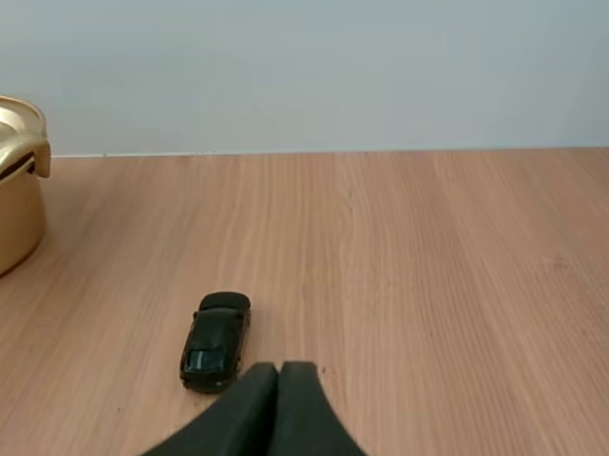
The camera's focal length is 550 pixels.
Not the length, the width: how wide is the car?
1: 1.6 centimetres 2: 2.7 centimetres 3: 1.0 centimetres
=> 2
